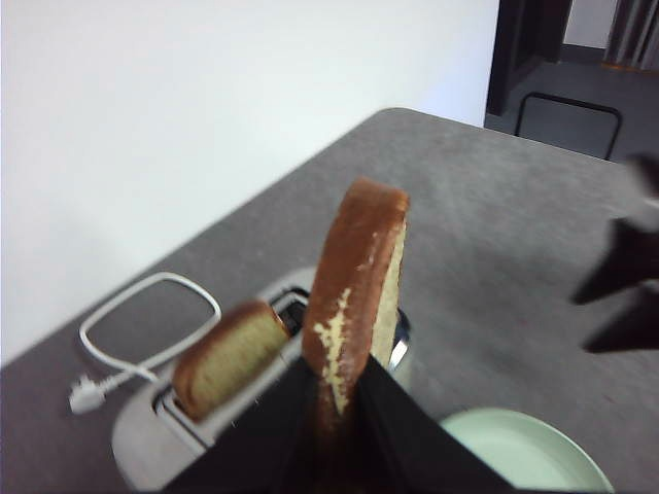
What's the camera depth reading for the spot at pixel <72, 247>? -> 25.9 inches
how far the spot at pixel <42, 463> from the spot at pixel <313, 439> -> 22.9 inches
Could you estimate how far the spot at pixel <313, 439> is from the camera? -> 4.1 inches
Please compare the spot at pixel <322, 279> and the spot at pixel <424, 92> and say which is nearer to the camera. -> the spot at pixel <322, 279>
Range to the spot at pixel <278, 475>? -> 2.9 inches
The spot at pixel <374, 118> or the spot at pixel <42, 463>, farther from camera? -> the spot at pixel <374, 118>
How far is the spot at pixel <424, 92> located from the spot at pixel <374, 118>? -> 10.6 inches
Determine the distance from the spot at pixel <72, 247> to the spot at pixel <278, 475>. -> 27.1 inches
